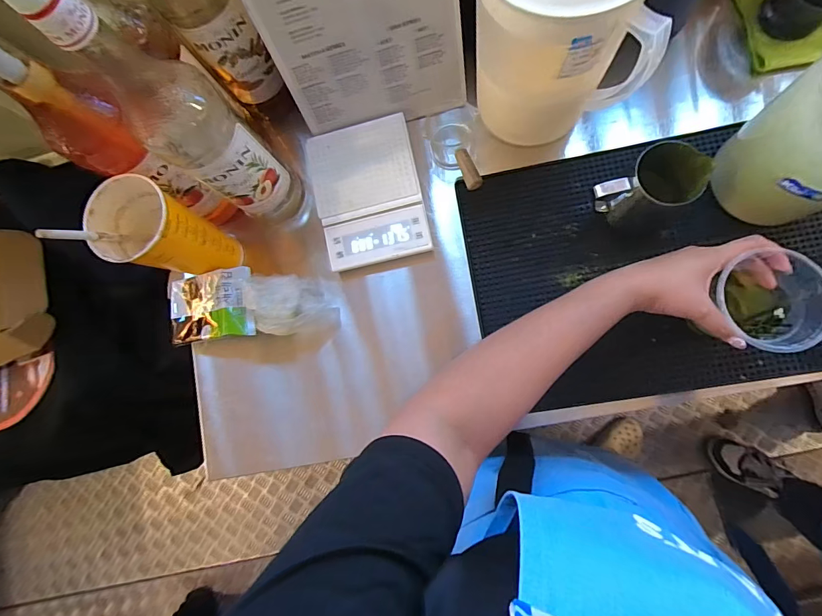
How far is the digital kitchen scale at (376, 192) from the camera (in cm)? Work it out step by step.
Edge pixels: (352, 125), (385, 261)
Actual span ≈ 17.6 cm
Span in the image = √((385 - 352)² + (261 - 125)²) = 140 px
Focal length ≈ 410 px
Distance = focal length · actual span / span in the image = 410 · 17.6 / 140 = 51.5 cm
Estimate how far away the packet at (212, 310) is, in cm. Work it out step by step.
Edge pixels: (170, 323), (253, 314)
Actual span ≈ 9.9 cm
Span in the image = √((253 - 170)² + (323 - 314)²) = 83 px
Distance = focal length · actual span / span in the image = 410 · 9.9 / 83 = 48.9 cm
